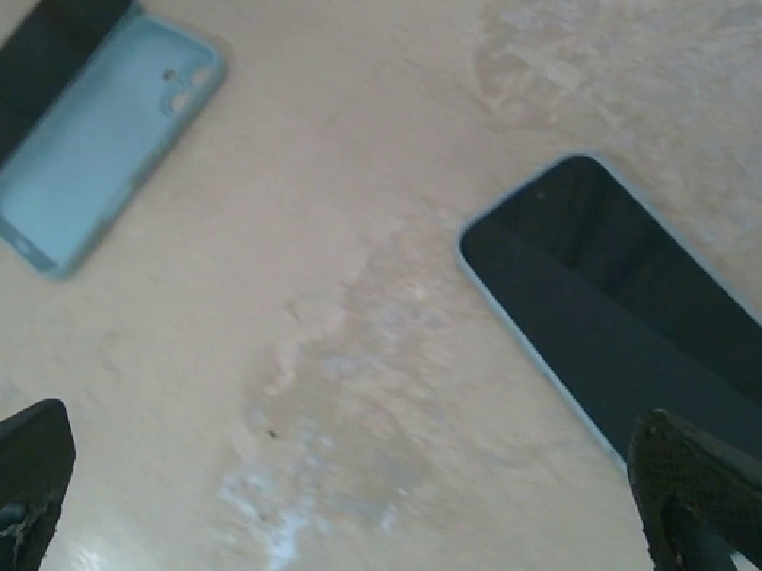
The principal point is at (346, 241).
### Please provide the camera-relative position of the dark phone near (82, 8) as an (x, y, z) triple in centimetres, using the convention x right, y down, z forward.
-16.0, -14.2, 34.6

